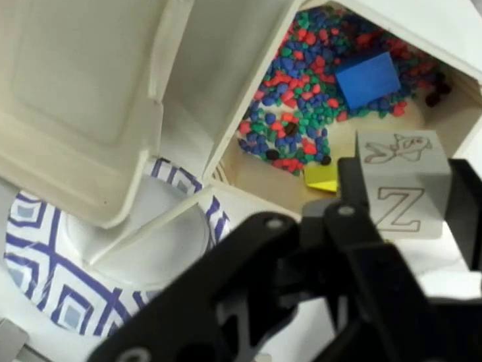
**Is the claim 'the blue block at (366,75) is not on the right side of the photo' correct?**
no

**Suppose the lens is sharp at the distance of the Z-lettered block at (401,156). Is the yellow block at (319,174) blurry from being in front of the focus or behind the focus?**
behind the focus

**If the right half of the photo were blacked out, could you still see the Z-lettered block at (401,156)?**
no

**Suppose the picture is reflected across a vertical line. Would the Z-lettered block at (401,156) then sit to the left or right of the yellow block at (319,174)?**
left

